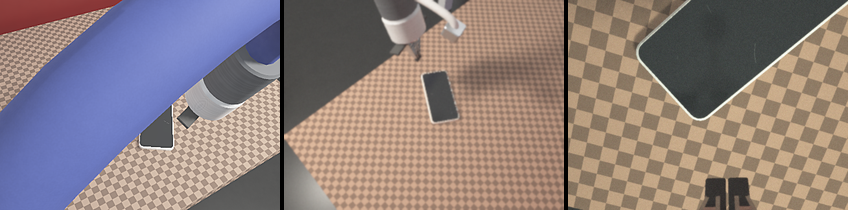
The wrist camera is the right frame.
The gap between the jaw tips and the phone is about 4.4 in.
